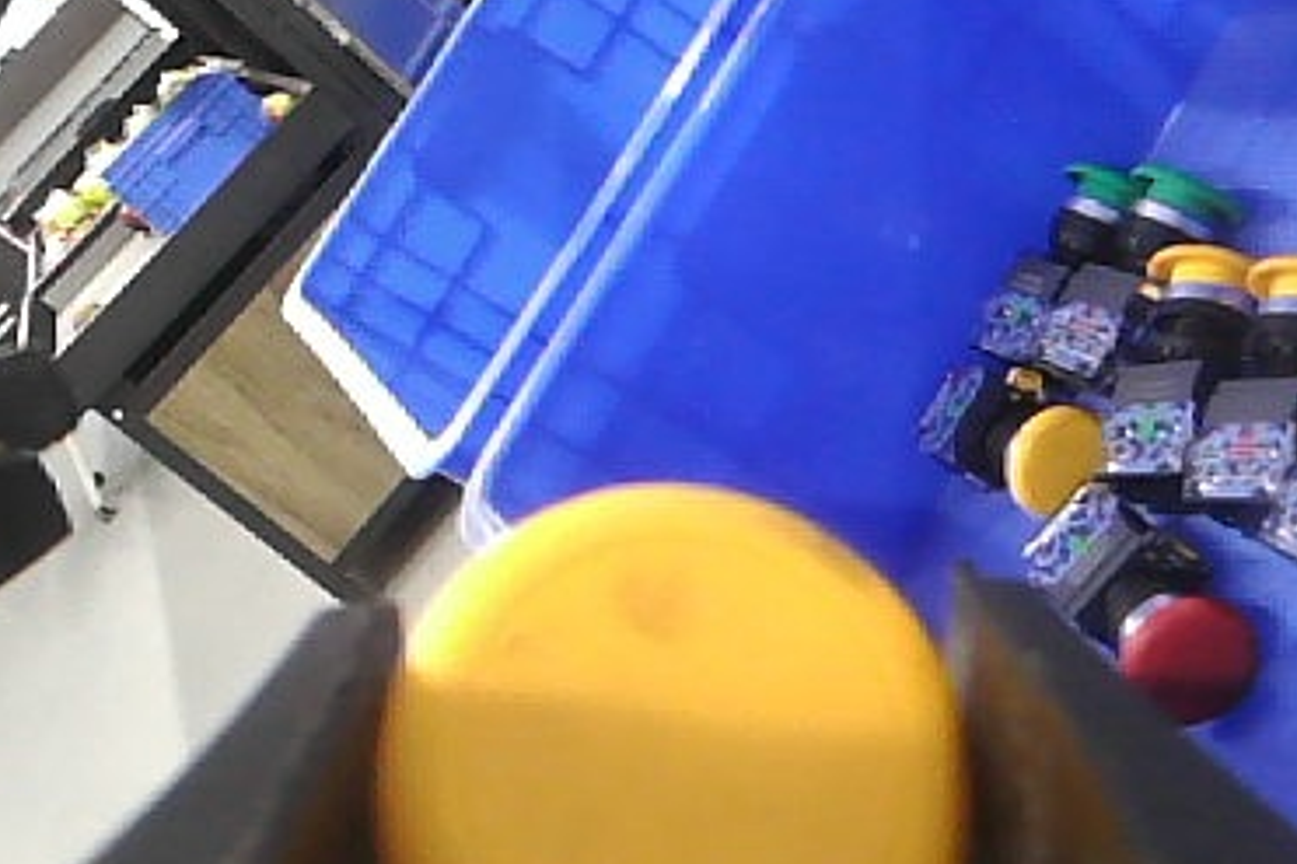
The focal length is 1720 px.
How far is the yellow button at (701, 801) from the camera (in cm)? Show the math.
True size ≈ 3.5 cm
Edge pixels: (379, 801), (963, 801)
Size in pixels = 963 − 379 = 584 px
Depth = focal length × true size / size in pixels = 1720 × 3.5 / 584 = 10.3 cm
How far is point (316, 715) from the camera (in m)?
0.10
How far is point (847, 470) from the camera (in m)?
0.62
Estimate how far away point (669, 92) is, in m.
0.64
